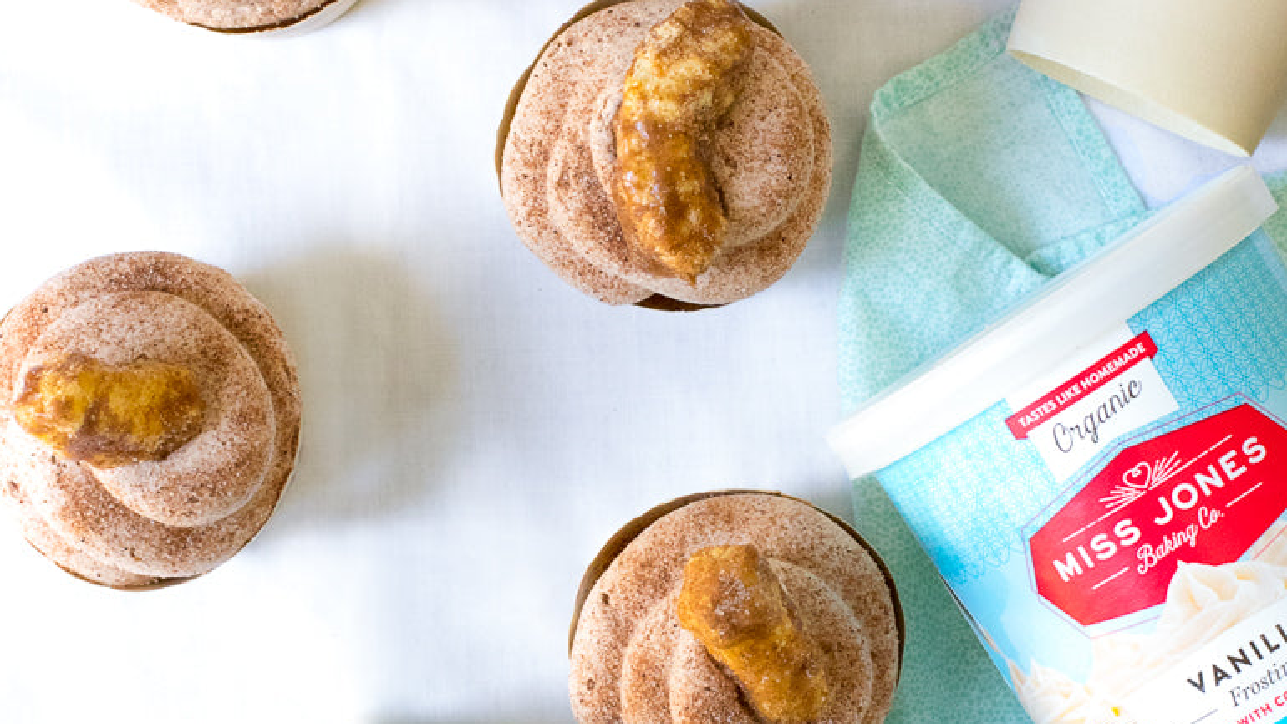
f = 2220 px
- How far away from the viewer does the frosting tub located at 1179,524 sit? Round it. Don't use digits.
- Forty-two centimetres.
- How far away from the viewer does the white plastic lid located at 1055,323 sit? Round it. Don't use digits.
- Forty-two centimetres.
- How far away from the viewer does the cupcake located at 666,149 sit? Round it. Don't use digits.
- Forty-three centimetres.
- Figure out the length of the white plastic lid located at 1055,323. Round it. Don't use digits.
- Ten centimetres.
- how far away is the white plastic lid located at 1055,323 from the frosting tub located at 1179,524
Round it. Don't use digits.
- Four centimetres.
